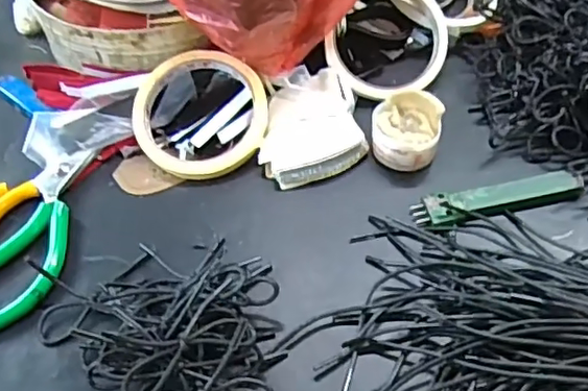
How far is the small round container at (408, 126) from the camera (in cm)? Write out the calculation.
Edges: (408, 90), (408, 172)
Real span across the line of sight ≈ 5.6 cm
Span in pixels = 172 - 90 = 82 px
Focal length ≈ 610 px
Distance = focal length · real span / span in pixels = 610 · 5.6 / 82 = 41.7 cm
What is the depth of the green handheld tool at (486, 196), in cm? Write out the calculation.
Edges: (411, 216), (583, 181)
Real span across the line of sight ≈ 11.2 cm
Span in pixels = √((583 - 411)² + (216 - 181)²) = 176 px
Distance = focal length · real span / span in pixels = 610 · 11.2 / 176 = 38.8 cm
